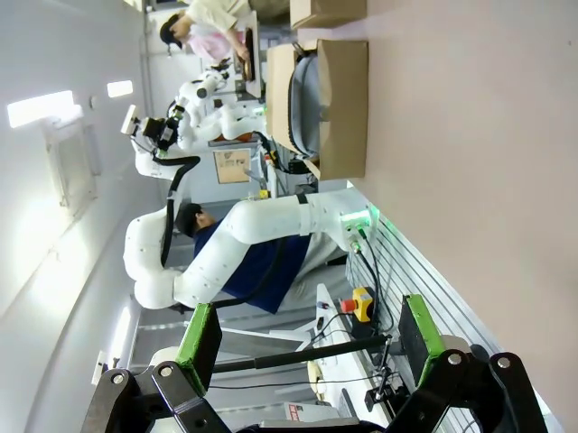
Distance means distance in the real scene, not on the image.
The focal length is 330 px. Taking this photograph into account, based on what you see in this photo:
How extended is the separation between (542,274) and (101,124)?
3965mm

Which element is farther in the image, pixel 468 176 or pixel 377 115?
pixel 377 115

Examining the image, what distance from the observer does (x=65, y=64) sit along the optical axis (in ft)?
7.599

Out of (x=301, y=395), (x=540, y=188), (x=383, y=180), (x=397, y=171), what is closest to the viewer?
(x=540, y=188)

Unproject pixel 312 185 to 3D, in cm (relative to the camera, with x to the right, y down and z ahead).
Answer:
(19.7, -30.3, 265.0)

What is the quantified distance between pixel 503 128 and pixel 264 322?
3615mm

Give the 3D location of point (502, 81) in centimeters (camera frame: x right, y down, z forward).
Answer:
(18.9, -12.5, 22.8)

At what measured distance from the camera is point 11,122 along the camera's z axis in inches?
62.01

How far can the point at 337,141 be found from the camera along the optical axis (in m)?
0.537

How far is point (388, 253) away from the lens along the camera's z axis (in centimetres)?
82.9

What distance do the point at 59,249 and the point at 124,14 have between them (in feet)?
12.476

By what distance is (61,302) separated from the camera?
2.045 metres

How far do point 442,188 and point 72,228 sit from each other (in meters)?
2.883

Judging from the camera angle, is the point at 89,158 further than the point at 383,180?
Yes

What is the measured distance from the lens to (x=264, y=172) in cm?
299.3

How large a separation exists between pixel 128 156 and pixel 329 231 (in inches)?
157.27

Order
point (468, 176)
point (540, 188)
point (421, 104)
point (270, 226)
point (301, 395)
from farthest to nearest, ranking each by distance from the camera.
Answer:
point (301, 395) → point (270, 226) → point (421, 104) → point (468, 176) → point (540, 188)

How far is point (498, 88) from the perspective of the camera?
235 millimetres

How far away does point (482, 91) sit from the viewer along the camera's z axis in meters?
0.257

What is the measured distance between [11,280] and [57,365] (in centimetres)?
73.5

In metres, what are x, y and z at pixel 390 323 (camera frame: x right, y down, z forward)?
(0.276, 0.273, 0.835)

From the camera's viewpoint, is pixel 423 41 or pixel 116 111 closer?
pixel 423 41

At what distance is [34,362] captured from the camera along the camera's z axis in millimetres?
1550
